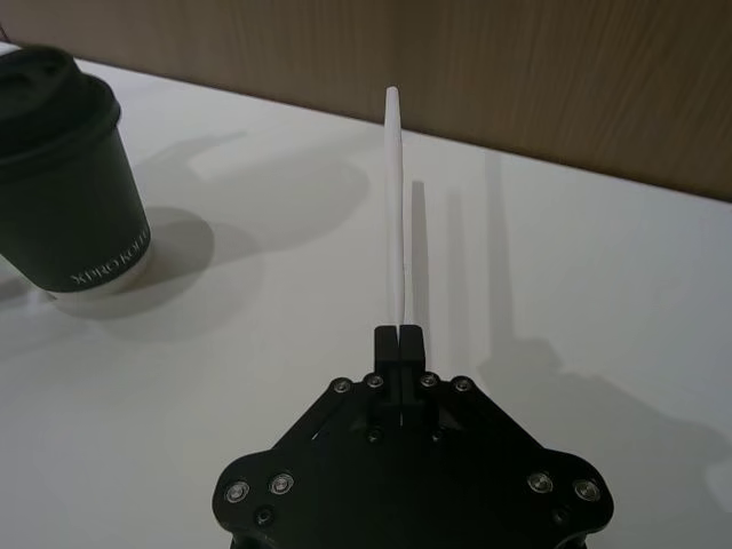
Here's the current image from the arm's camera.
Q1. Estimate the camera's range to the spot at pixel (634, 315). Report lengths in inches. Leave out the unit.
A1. 10.1

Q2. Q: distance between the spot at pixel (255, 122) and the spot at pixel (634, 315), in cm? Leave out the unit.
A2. 31.2

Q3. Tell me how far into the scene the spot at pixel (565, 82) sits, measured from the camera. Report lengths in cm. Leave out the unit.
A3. 28.9

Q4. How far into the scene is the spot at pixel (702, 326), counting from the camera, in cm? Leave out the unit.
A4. 25.1

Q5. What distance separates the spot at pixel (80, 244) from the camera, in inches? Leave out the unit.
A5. 8.5

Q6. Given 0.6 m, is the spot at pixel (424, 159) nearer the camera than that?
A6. Yep.

